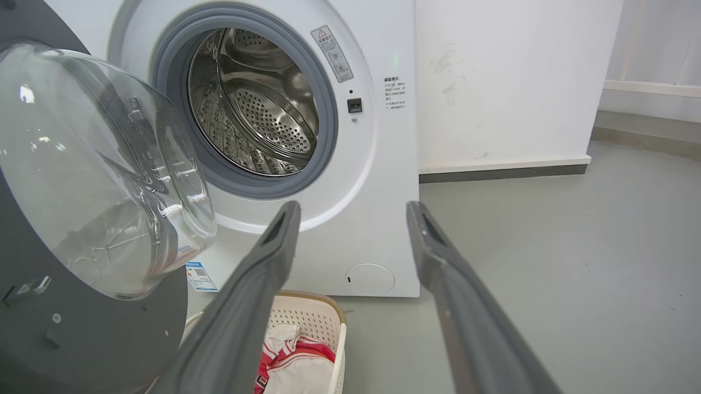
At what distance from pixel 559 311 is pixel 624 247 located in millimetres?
313

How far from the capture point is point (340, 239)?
570 millimetres

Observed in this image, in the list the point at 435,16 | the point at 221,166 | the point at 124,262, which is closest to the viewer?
the point at 124,262

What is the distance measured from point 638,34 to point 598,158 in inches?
22.11

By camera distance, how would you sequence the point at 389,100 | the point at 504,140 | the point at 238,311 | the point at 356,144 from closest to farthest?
1. the point at 238,311
2. the point at 389,100
3. the point at 356,144
4. the point at 504,140

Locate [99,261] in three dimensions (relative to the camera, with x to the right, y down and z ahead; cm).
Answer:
(-20.8, 5.7, 22.2)

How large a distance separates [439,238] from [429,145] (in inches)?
40.09

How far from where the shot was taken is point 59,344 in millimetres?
163

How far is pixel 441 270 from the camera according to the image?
0.08 m

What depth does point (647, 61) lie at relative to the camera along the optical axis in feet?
3.63

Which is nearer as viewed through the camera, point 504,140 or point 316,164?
point 316,164

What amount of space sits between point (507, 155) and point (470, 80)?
1.051 ft

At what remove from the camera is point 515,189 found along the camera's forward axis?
3.264ft

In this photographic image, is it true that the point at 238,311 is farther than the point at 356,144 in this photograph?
No

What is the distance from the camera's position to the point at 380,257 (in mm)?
584

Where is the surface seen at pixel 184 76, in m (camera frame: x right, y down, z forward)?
(-0.311, -0.223, 0.512)

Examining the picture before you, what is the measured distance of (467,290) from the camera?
7.2cm

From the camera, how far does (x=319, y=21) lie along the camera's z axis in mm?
383

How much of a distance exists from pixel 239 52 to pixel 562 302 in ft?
3.46

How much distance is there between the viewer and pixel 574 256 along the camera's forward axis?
702mm

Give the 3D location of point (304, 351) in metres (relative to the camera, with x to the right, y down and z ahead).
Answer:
(-0.087, 0.317, 0.540)

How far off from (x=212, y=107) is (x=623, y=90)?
1715 millimetres

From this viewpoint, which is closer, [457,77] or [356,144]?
[356,144]
